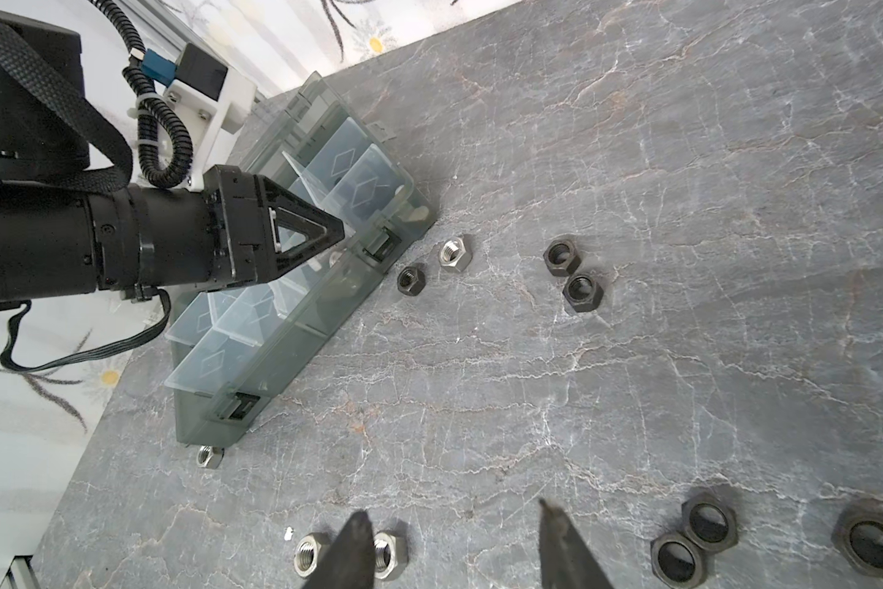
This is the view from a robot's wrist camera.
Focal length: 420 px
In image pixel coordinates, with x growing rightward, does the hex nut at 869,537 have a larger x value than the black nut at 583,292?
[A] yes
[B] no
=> A
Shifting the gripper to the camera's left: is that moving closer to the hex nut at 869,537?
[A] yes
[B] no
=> B
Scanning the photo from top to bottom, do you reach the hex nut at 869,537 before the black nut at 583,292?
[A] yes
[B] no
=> B
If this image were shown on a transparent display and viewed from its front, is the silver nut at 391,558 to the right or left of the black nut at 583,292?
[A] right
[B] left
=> B
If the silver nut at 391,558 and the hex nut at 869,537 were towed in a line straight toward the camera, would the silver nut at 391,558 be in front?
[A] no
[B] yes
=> A
